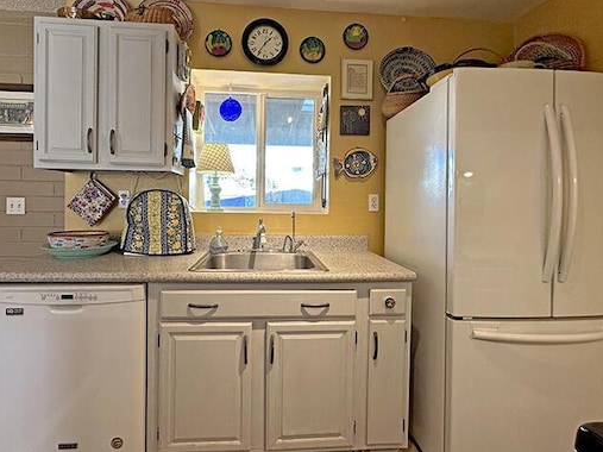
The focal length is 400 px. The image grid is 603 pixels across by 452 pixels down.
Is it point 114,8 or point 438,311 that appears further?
point 114,8

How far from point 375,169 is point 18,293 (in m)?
1.95

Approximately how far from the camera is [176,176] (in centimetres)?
234

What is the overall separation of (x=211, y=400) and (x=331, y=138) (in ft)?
5.21

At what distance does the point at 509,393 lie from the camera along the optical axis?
1686 millimetres

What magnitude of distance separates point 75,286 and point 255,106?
1610 millimetres

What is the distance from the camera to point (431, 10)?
2.40 meters

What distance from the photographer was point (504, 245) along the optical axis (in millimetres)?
1635

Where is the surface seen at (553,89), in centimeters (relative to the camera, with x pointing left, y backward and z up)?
(-100, -161, 54)

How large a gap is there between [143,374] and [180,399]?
0.19m

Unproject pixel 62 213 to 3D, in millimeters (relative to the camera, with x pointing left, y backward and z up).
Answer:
(1605, -2593, 86)

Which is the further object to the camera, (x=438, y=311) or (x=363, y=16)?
(x=363, y=16)

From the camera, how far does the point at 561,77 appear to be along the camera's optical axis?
1606 millimetres

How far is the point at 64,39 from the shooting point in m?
1.86

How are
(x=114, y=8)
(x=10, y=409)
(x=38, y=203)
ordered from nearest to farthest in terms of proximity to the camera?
1. (x=10, y=409)
2. (x=114, y=8)
3. (x=38, y=203)

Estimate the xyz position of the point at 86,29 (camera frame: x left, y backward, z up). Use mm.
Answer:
(1064, -1871, 973)

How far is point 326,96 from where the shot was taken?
2474mm

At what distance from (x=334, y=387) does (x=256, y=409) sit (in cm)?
35

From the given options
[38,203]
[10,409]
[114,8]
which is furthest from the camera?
[38,203]

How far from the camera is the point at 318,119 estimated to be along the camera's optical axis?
264 cm

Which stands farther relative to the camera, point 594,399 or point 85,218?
point 85,218

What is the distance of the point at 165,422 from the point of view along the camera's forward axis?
67.3 inches

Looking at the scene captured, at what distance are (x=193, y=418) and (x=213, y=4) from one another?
221 cm
